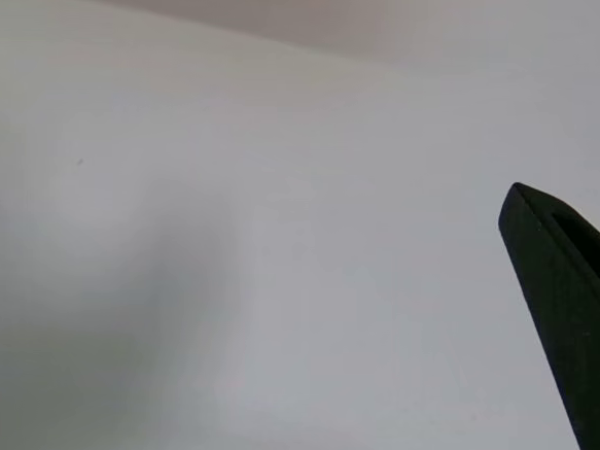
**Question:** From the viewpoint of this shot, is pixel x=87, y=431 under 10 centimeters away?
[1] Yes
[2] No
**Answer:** [2]

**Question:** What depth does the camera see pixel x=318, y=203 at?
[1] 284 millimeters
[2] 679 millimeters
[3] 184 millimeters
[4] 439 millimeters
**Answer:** [1]

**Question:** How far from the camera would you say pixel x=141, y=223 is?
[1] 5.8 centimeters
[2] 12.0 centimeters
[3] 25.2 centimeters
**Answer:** [3]

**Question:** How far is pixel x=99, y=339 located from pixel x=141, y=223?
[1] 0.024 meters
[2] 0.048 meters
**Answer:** [2]

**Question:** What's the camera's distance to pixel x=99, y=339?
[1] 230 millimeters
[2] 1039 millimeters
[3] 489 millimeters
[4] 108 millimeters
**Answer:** [1]

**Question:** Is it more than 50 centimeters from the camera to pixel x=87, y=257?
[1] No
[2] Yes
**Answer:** [1]

